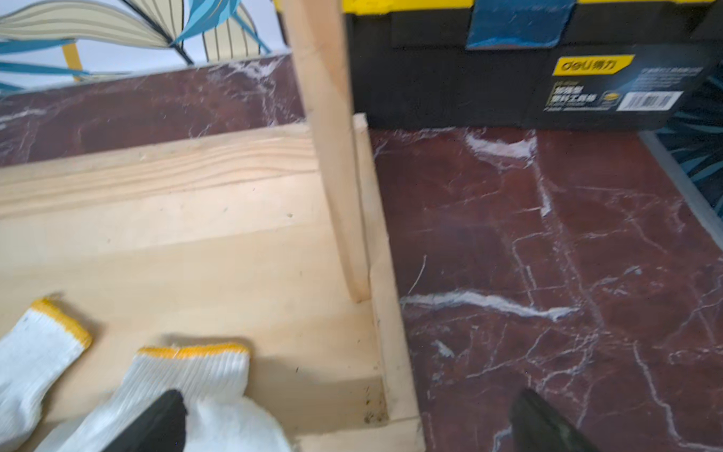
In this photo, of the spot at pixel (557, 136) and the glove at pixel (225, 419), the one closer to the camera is the glove at pixel (225, 419).
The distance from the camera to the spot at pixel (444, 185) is 0.33 m.
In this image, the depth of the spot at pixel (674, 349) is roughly 0.26 m.
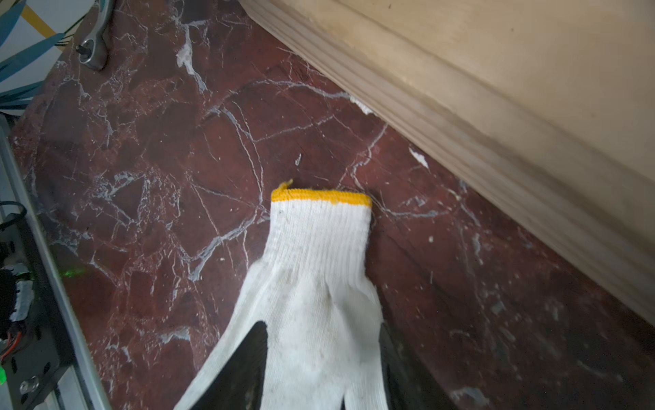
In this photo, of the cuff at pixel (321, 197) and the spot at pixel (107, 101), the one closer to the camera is the cuff at pixel (321, 197).
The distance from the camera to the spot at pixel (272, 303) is 0.15 m.
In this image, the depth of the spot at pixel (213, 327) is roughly 0.17 m.
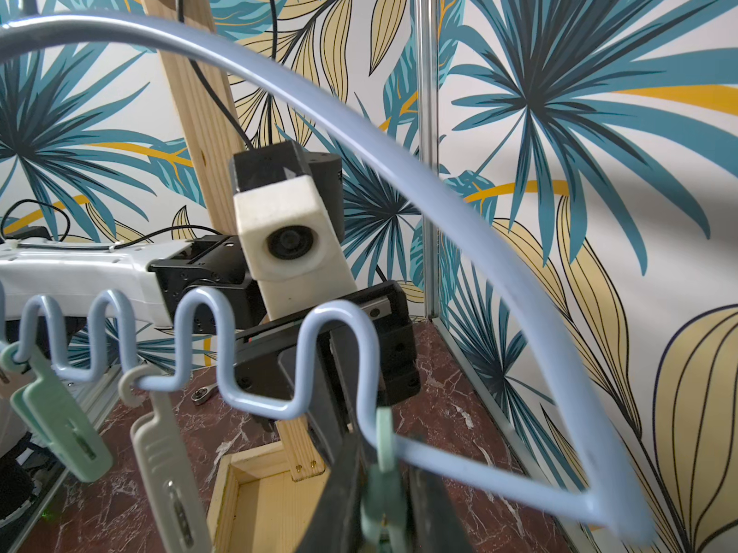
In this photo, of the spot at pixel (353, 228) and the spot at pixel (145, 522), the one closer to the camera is the spot at pixel (145, 522).
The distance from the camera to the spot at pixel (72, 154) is 0.59 m.
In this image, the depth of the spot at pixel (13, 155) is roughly 0.58 m.
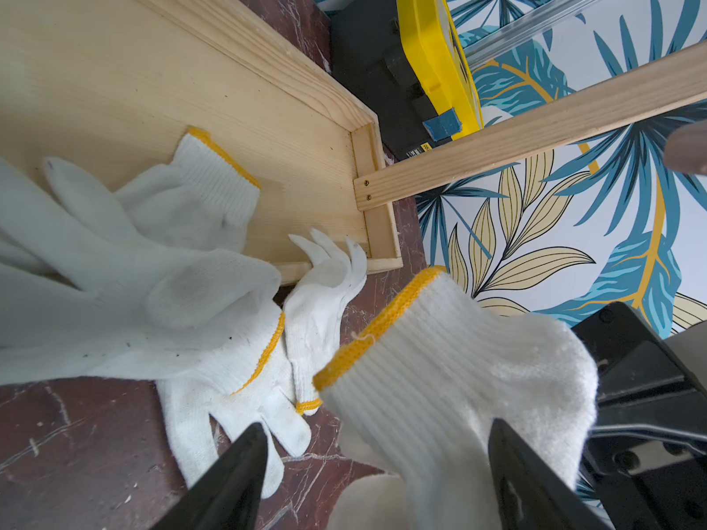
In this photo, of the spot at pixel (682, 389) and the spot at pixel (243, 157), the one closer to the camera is the spot at pixel (682, 389).
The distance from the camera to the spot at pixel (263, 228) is 0.31 m.
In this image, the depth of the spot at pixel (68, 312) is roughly 0.14 m.
